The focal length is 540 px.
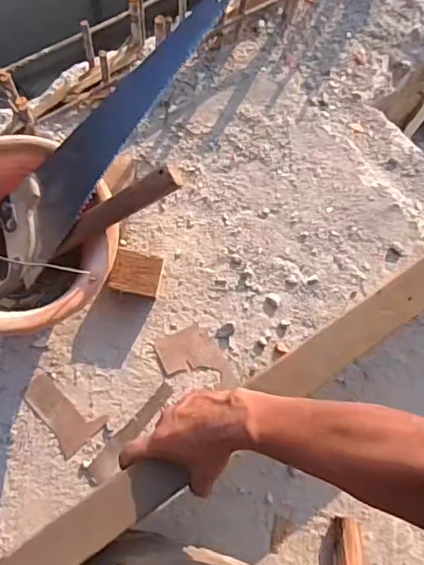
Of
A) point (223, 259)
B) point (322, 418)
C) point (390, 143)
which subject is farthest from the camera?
point (390, 143)

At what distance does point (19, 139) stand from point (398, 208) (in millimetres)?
574

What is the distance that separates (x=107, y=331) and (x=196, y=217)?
0.224m

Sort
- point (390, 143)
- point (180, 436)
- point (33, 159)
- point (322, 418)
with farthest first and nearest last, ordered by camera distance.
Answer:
point (390, 143) > point (33, 159) > point (180, 436) > point (322, 418)

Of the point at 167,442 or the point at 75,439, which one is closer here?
the point at 167,442

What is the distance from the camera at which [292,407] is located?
50.5cm

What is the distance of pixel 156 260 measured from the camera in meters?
0.758

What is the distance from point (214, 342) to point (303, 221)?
9.18 inches

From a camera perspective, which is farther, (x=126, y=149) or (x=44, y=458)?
(x=126, y=149)

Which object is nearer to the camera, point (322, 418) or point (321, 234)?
point (322, 418)

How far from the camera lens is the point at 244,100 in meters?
0.901

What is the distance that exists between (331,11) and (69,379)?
0.807 m

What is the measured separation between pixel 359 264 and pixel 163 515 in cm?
44.6

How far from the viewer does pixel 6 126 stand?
35.50 inches

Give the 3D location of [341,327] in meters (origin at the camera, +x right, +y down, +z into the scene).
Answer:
(0.152, 0.049, 0.677)

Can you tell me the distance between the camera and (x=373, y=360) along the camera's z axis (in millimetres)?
806

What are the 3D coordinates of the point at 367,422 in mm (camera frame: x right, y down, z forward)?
(120, 107, 459)

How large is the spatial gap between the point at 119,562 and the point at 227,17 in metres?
0.795

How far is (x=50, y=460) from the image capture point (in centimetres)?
73.9

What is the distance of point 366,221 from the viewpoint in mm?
858

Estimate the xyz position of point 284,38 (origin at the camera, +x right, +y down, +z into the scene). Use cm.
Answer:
(13.2, -44.8, 95.2)

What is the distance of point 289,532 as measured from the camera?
2.438 ft

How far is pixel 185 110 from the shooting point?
889 mm
